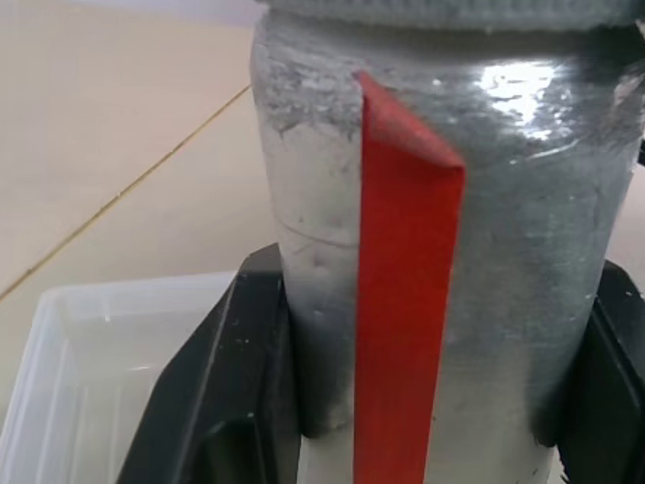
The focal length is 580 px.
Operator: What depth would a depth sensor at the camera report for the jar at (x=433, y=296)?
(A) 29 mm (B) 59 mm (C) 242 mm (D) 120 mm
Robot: (B)
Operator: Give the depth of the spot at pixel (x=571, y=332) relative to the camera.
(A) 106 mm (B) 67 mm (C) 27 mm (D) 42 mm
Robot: (B)
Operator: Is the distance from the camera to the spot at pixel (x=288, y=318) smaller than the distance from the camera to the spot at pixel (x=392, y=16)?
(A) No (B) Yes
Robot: (A)
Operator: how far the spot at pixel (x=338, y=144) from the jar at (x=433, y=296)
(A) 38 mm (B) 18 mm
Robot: (B)
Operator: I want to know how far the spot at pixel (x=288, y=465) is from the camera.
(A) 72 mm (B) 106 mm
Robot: (A)
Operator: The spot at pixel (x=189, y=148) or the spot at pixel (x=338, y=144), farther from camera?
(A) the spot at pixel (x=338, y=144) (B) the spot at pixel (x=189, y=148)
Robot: (B)
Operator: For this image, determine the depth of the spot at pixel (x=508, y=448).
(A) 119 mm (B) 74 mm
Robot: (B)
